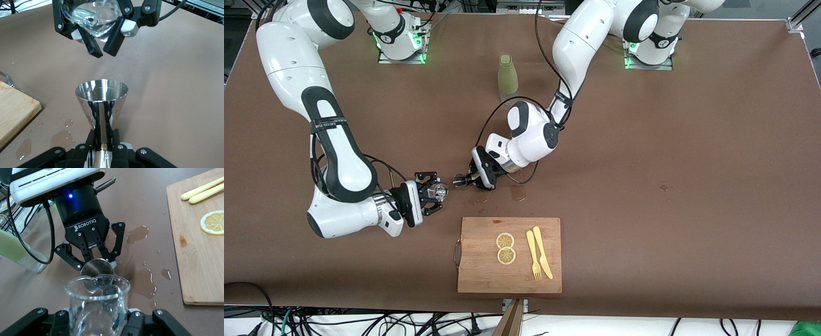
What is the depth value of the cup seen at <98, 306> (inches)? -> 4.0in.
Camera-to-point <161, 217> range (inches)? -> 14.1in.
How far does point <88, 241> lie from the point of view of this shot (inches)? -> 8.5in.
